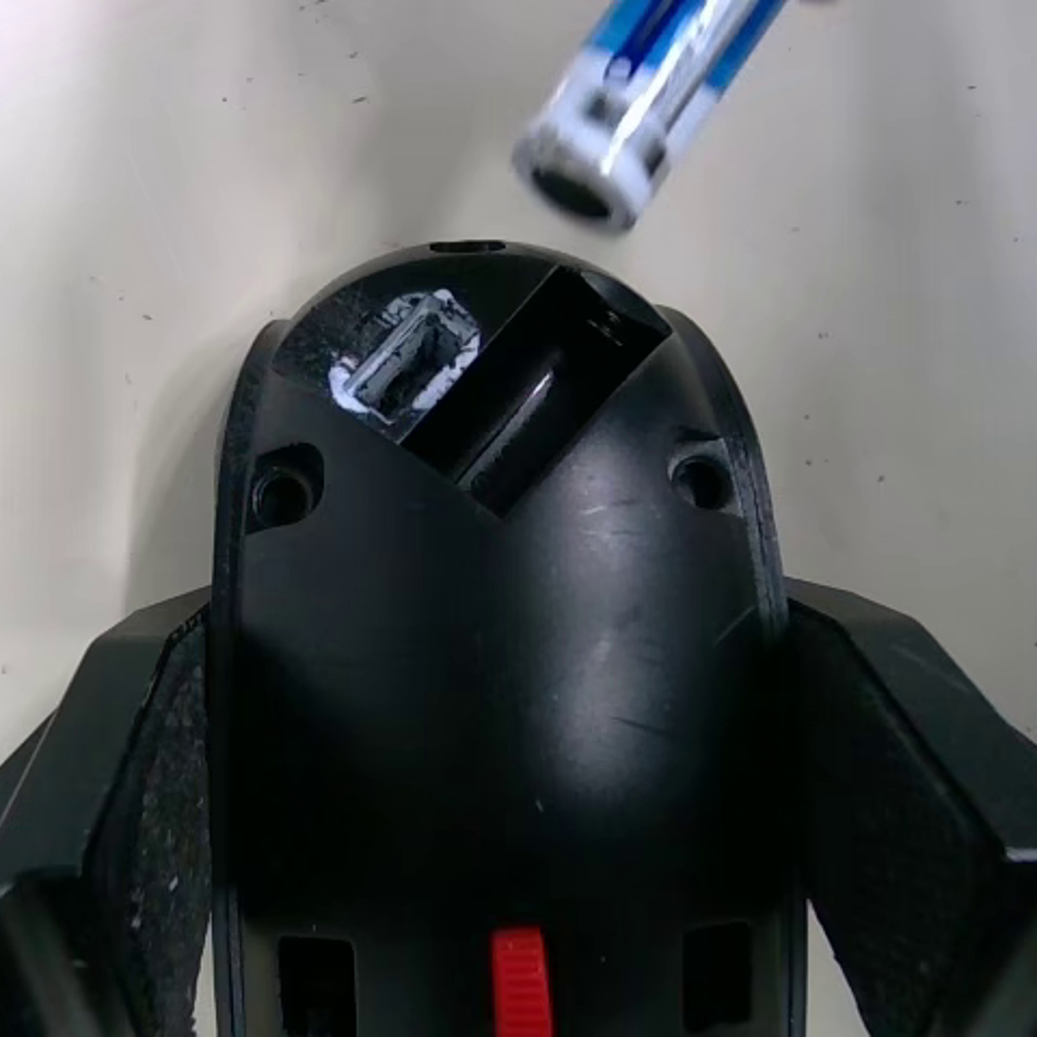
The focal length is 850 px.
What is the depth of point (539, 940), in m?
0.07
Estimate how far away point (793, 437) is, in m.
0.12
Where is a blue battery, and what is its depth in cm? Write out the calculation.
Location: (657, 63)
Opposite edges: (585, 46), (699, 123)
Size in the image = √((699 - 585)² + (123 - 46)²) = 138 px
Physical size ≈ 1.5 cm
Depth = focal length × physical size / size in the image = 850 × 1.5 / 138 = 9.2 cm
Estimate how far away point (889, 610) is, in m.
0.08
